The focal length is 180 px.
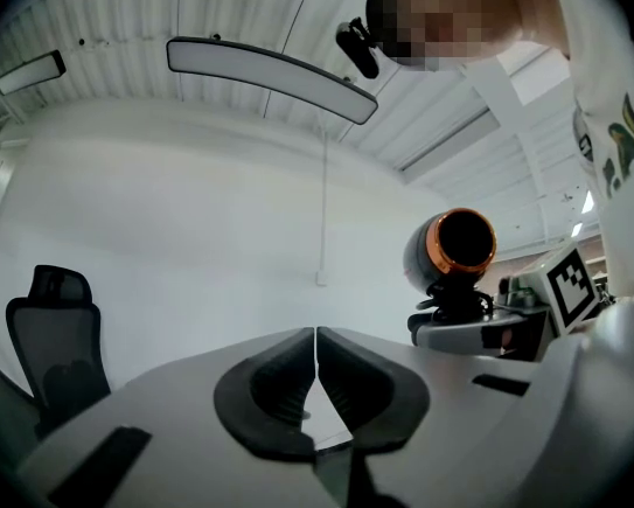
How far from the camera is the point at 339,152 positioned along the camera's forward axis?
1314 mm

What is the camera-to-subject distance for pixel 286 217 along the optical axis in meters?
1.019

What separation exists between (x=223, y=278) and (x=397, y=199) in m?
1.499

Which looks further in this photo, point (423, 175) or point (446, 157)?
point (423, 175)

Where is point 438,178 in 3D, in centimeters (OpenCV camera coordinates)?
(134.1, -83.2, 162.0)

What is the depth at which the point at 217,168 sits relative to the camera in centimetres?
90.1

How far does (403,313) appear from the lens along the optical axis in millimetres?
1234

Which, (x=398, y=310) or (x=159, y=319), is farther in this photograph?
(x=398, y=310)

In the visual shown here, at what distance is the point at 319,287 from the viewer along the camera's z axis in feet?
3.310

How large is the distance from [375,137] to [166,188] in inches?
61.08

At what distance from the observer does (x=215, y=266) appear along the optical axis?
0.808 metres

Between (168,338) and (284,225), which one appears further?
(284,225)

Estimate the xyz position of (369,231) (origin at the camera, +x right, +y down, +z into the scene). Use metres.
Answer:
(0.385, -0.162, 1.252)

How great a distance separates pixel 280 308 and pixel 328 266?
0.374 m

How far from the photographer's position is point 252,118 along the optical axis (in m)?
1.061

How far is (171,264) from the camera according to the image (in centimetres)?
71.2

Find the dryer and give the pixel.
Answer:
(454, 251)

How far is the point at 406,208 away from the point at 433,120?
2.572 feet
